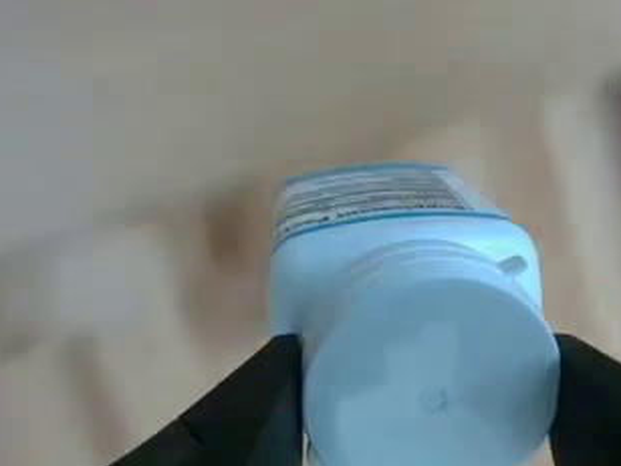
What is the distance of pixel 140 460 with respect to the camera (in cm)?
6.7

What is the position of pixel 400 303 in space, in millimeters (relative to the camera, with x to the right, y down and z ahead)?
(13, 10, 91)

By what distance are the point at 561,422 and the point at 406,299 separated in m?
0.030

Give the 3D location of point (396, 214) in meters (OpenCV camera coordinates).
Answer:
(0.015, -0.003, 0.117)

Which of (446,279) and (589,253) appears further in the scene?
(589,253)

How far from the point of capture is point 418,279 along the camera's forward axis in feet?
0.299

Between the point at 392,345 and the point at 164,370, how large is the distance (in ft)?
0.889

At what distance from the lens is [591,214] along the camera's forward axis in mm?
364

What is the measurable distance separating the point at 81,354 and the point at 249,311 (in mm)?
84

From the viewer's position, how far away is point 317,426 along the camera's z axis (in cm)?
9.3

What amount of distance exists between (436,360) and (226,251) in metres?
0.259

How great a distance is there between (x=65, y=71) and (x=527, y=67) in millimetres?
138

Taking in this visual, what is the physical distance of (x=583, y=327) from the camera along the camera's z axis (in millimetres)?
368

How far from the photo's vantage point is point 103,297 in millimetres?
338

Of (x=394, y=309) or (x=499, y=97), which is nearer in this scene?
(x=394, y=309)

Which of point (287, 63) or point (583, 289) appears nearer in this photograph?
point (287, 63)

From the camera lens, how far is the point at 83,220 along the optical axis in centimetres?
19.6

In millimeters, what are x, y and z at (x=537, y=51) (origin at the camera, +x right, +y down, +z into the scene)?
(73, -58, 208)

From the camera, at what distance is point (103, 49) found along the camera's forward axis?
0.636ft

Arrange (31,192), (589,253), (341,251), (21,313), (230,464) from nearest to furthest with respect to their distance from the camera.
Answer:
(230,464)
(341,251)
(31,192)
(21,313)
(589,253)

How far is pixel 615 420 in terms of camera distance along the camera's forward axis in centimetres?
7.5

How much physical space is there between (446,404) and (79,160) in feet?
0.460

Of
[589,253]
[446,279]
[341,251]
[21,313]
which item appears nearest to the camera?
[446,279]
